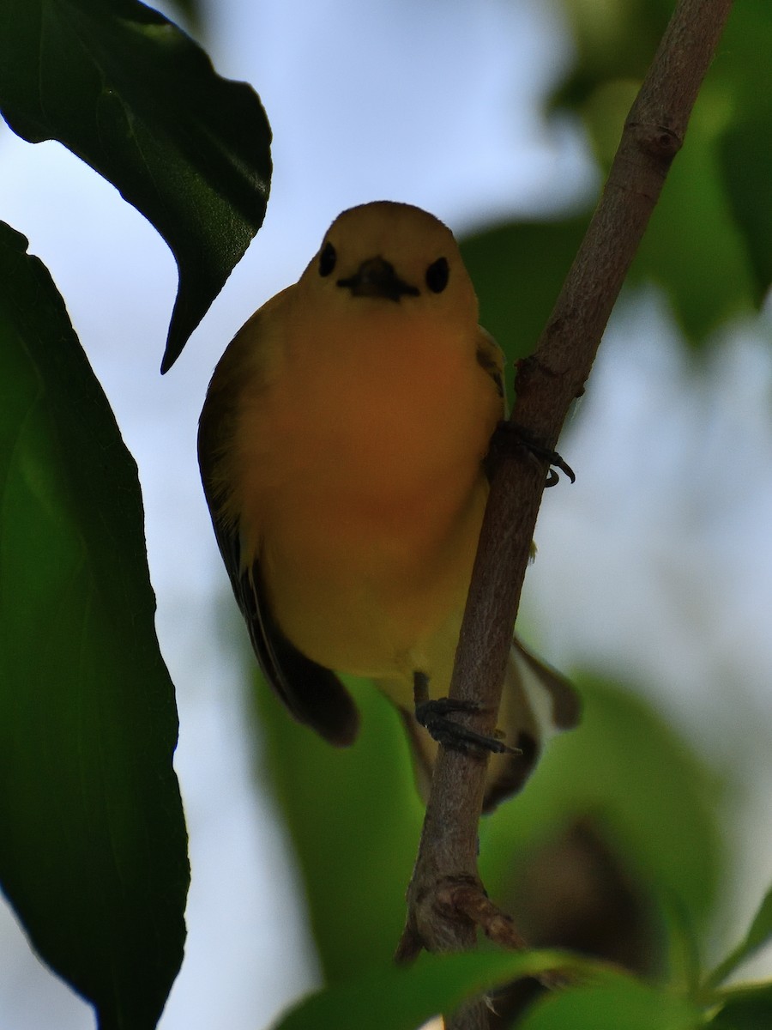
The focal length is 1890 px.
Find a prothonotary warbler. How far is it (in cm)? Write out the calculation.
Position in the image: (367, 485)
Opposite edges: (334, 221), (421, 778)
Span in the image = sqrt((421 - 334)^2 + (778 - 221)^2) = 564 px
Actual span ≈ 9.6 cm
Depth = focal length * actual span / span in the image = 1890 * 9.6 / 564 = 32.2 cm
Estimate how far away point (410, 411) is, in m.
0.31
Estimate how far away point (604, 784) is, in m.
0.32
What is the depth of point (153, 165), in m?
0.22
